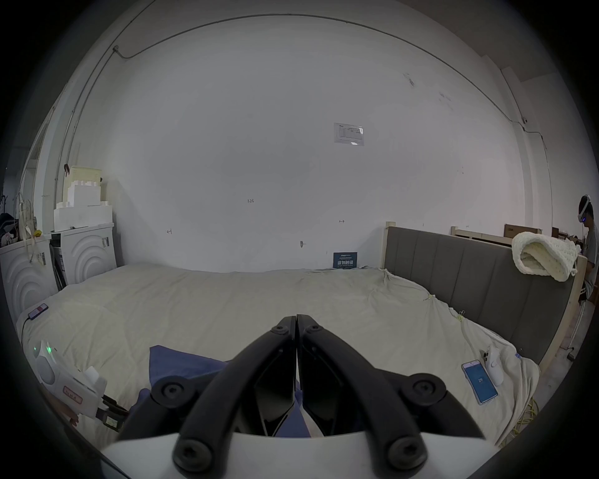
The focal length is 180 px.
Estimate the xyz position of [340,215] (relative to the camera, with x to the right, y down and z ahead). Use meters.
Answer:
(0.274, -0.163, 1.178)

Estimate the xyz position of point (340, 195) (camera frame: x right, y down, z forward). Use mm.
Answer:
(278, -301, 1159)

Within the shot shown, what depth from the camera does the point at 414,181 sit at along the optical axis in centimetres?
118.2

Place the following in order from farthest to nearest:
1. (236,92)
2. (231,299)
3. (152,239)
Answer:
(152,239) > (236,92) > (231,299)

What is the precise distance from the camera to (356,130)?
1.097m

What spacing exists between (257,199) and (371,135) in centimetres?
95.9

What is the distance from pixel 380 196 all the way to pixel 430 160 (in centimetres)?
66.2

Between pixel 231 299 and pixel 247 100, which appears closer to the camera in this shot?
pixel 231 299

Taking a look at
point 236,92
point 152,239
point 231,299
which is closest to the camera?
point 231,299

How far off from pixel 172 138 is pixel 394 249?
1.783 meters

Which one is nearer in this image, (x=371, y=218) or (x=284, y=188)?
(x=284, y=188)

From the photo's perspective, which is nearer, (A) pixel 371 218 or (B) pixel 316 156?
(B) pixel 316 156

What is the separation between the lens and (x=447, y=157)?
1.170 m

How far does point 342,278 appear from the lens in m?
0.984

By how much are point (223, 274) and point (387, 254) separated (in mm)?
1081

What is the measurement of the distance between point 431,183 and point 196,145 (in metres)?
1.886

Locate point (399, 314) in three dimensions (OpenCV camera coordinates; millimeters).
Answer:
(373, 281, 562)

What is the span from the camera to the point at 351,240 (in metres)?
1.209

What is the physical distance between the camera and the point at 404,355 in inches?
14.43

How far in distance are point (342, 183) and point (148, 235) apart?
5.035ft

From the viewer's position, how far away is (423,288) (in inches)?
26.56

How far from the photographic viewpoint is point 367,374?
0.050 metres

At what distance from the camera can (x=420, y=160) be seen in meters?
1.159
